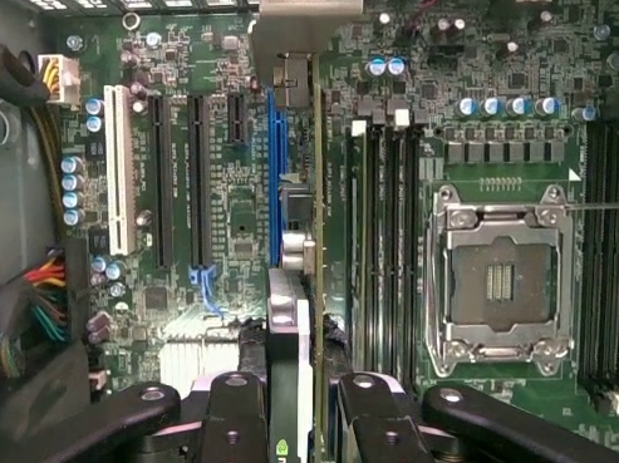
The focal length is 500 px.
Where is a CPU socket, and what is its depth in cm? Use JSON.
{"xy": [497, 275], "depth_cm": 25.8}
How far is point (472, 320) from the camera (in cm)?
26.0
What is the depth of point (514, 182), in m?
0.256
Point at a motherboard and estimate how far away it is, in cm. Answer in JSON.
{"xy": [491, 131], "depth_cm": 25.3}
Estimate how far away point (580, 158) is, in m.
0.254
